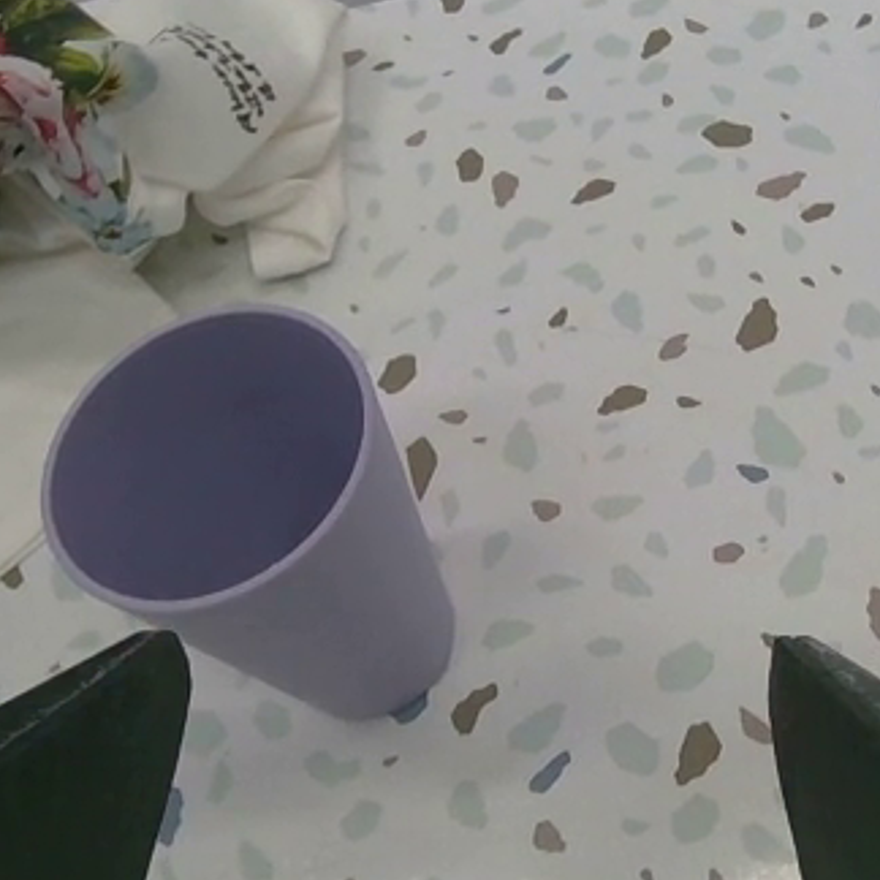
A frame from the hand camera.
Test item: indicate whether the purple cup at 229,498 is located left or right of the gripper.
Left, no doubt.
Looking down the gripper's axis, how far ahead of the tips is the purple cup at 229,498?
It's 132 millimetres.
